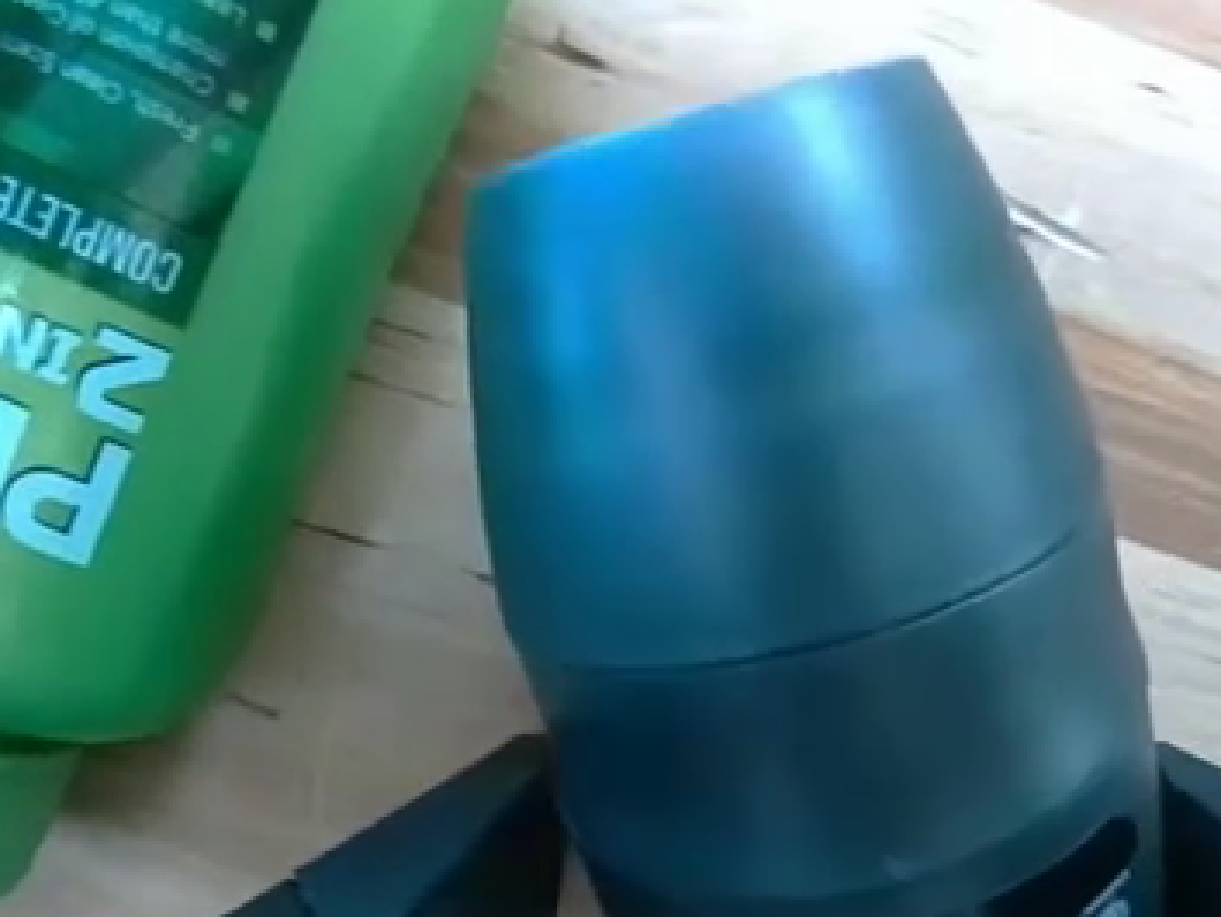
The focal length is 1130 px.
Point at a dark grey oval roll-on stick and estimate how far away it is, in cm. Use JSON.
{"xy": [807, 548], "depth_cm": 6.9}
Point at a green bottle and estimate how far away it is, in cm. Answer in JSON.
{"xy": [153, 150], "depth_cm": 8.2}
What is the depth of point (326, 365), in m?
0.094
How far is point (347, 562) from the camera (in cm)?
11.0
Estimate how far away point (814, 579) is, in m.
0.069
